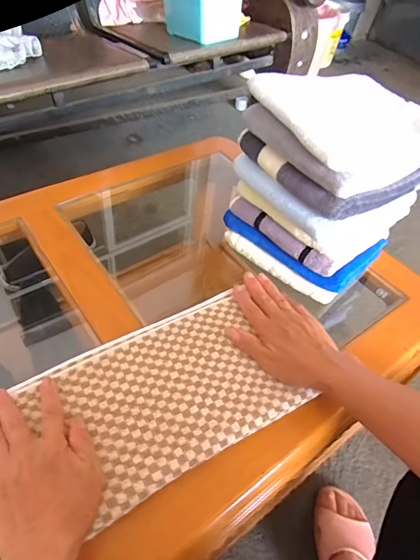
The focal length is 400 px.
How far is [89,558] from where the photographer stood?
35.0cm

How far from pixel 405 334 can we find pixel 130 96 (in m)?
1.134

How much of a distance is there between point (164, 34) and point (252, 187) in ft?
4.094

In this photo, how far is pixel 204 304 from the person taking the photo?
0.528 meters

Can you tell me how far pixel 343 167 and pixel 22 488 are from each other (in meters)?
0.525

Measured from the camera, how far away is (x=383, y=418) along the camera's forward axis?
0.374 meters

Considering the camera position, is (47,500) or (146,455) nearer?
(47,500)

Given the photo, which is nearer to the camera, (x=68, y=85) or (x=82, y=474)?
(x=82, y=474)

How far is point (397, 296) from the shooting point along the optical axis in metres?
0.606

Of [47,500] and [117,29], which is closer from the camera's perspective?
[47,500]

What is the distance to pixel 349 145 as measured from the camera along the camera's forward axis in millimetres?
548

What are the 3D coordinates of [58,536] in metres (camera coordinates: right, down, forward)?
(-0.117, 0.197, 0.310)

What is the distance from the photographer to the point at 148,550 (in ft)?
1.198

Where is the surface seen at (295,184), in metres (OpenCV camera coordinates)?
(0.099, -0.110, 0.466)

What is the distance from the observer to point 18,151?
4.560 feet

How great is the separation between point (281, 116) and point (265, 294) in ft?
0.713

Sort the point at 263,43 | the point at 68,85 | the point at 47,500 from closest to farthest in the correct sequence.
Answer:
the point at 47,500 < the point at 68,85 < the point at 263,43

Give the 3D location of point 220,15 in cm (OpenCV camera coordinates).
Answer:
(3.4, -84.2, 125.6)

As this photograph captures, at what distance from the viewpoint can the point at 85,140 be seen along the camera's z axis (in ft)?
4.942

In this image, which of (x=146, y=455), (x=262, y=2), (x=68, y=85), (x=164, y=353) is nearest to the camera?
(x=146, y=455)

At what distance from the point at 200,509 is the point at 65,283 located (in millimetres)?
329

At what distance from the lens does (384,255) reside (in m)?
0.649

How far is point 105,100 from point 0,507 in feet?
3.950
